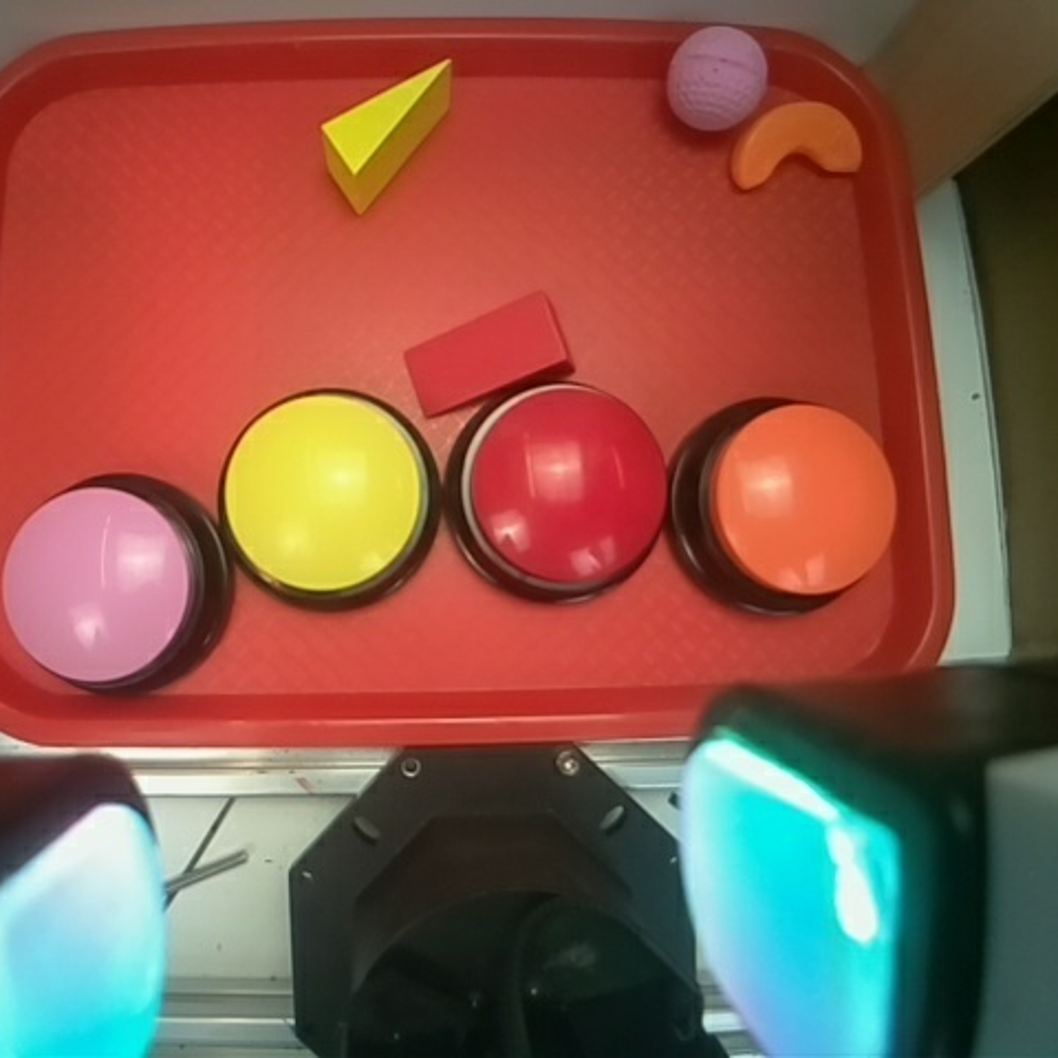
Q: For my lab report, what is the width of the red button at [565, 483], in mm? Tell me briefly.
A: Probably around 78 millimetres.
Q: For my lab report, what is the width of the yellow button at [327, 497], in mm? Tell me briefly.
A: Probably around 79 millimetres.
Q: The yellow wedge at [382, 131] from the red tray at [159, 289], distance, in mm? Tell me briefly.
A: 113 millimetres or so.
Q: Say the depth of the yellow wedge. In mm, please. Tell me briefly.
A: Its depth is about 278 millimetres.
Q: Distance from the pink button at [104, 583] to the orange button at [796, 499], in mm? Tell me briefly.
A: About 252 millimetres.
